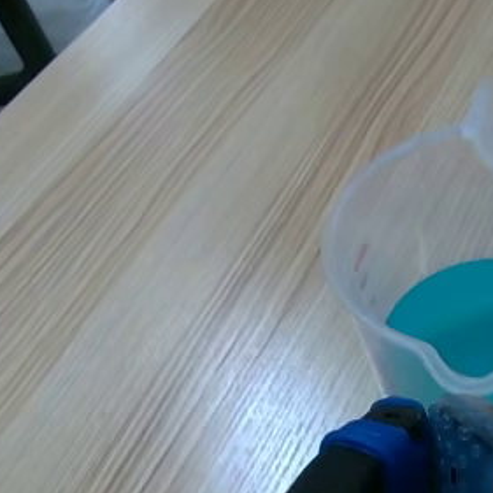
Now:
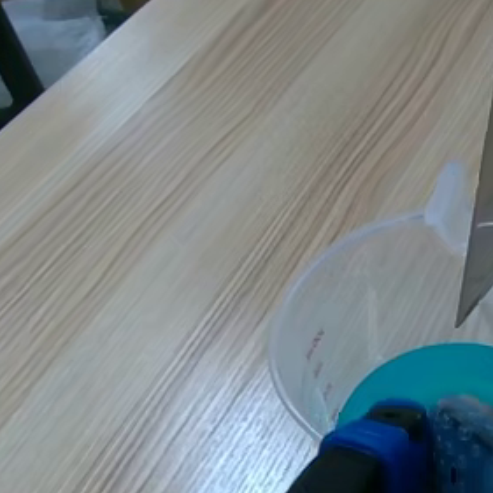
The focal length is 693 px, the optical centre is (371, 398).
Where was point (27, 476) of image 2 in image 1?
[85, 402]
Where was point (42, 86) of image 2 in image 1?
[53, 48]
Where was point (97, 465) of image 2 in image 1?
[150, 390]
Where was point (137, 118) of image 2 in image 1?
[165, 63]
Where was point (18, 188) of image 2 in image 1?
[54, 136]
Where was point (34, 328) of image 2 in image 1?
[80, 267]
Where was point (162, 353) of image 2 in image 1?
[205, 285]
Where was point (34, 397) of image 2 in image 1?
[86, 330]
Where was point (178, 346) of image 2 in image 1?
[219, 278]
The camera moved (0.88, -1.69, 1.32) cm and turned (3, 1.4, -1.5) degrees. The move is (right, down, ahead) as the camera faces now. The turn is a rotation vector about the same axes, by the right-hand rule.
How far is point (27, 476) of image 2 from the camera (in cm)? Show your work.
In image 1: (85, 402)
Lens distortion: small
With the camera's turn undone = (85, 402) rotated by (-3, -1.4, 1.5) degrees = (64, 431)
Disparity in y = 431 - 476 = -45 px
Pixels from centre = 431 - 398 = 33 px
Depth = (focal length * move down - pixels from centre * move ahead) / disparity = (693 * (-1.69) - 33 * 1.32) / (-45) = (-1171.17 - 43.56) / (-45) = -1214.73 / (-45) = 27.0 cm
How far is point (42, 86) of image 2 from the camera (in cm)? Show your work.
In image 1: (53, 48)
Lens distortion: too large to triangulate
Depth by eye ~ 155.4 cm
